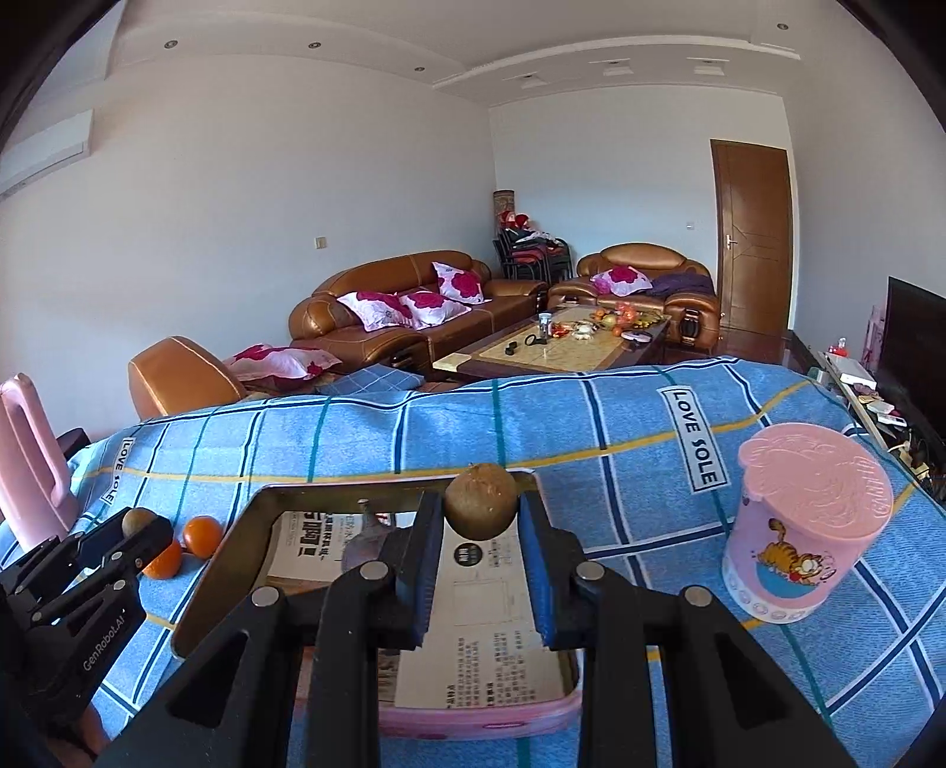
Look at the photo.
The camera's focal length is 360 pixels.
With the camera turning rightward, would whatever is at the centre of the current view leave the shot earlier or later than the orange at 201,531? Later
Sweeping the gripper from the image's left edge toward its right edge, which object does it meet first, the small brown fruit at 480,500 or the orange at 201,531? The orange
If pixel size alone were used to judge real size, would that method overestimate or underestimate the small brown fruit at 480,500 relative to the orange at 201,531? Overestimate
